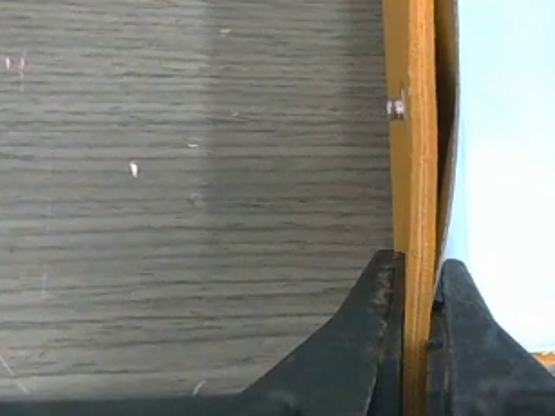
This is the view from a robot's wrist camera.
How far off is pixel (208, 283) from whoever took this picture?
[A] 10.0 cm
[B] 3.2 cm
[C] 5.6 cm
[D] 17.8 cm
D
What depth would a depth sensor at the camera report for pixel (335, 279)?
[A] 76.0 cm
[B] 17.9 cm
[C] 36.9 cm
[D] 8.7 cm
B
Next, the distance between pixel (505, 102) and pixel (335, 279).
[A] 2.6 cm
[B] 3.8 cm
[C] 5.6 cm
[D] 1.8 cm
C
